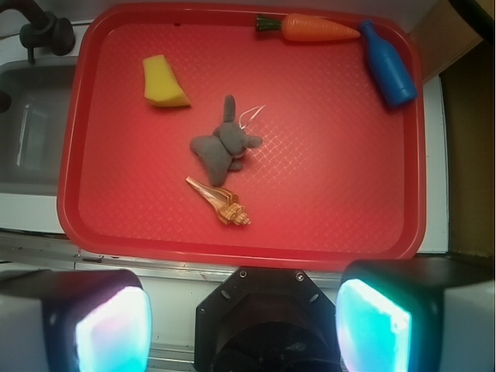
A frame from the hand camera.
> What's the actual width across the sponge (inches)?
Approximately 1.5 inches
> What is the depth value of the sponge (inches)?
Approximately 10.8 inches
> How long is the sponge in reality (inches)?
Approximately 2.4 inches
